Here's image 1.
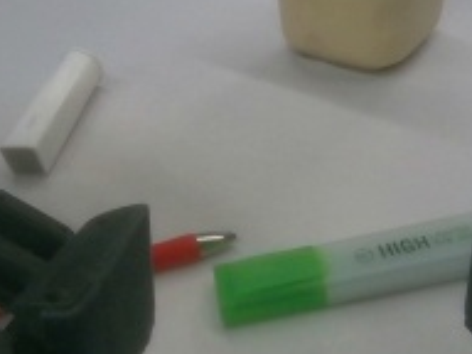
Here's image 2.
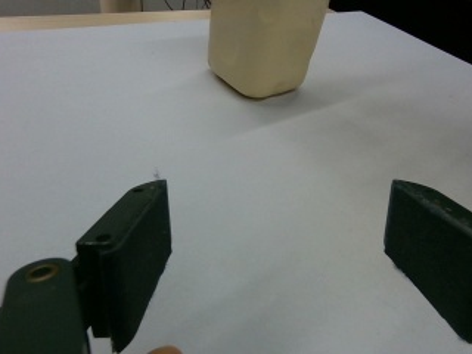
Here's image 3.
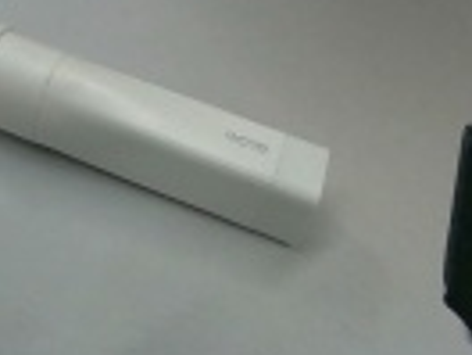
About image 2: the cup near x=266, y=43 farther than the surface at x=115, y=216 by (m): 0.185
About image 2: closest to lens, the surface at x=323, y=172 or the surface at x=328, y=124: surface at x=323, y=172
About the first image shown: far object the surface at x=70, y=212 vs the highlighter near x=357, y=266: surface at x=70, y=212
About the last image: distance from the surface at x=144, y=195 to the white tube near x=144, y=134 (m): 0.020
